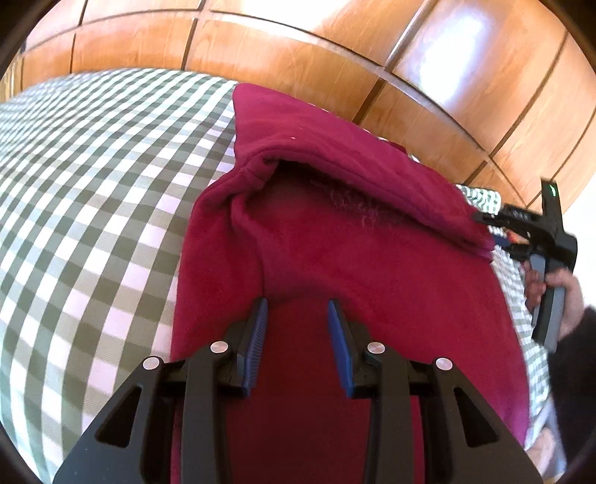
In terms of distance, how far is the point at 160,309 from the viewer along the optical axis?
0.10 m

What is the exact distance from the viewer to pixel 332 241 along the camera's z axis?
153 mm

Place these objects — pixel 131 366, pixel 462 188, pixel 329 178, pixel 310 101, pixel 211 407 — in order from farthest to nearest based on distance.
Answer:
pixel 462 188
pixel 310 101
pixel 329 178
pixel 131 366
pixel 211 407

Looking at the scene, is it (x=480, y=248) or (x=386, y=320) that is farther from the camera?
(x=480, y=248)

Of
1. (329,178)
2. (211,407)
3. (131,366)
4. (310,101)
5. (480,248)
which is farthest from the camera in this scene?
(310,101)

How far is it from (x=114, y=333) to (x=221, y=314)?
60mm

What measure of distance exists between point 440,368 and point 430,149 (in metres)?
0.54

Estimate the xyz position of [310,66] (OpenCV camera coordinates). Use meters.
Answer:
(0.026, -0.333, 0.321)

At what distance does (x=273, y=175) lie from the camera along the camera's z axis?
0.533 ft

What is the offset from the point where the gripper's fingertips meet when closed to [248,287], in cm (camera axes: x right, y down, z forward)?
(-2.4, -1.5, -1.6)

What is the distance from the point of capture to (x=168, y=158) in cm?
16.4

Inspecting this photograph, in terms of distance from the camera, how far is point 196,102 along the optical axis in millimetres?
232

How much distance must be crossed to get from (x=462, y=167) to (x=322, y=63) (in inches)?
17.23

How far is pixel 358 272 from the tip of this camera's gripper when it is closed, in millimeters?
47

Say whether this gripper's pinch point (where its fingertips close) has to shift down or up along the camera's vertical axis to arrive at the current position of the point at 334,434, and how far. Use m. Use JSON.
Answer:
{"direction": "down", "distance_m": 0.054}

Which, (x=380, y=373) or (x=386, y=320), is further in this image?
(x=386, y=320)

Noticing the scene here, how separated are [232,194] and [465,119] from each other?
55.7cm

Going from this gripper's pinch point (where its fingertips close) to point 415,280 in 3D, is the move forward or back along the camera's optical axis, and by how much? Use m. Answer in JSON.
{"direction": "forward", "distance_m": 0.033}

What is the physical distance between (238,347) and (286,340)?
0.04m

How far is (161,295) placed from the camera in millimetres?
106

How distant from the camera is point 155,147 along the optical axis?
166 millimetres

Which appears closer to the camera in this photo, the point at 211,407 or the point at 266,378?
the point at 211,407

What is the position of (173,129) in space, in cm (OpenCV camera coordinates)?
(-12.8, -12.4, 19.0)

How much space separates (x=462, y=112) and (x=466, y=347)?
0.50m

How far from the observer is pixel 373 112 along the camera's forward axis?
38.7cm

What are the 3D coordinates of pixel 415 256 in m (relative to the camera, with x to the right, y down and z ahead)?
(0.103, 0.006, 0.181)

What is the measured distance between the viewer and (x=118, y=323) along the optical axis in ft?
0.28
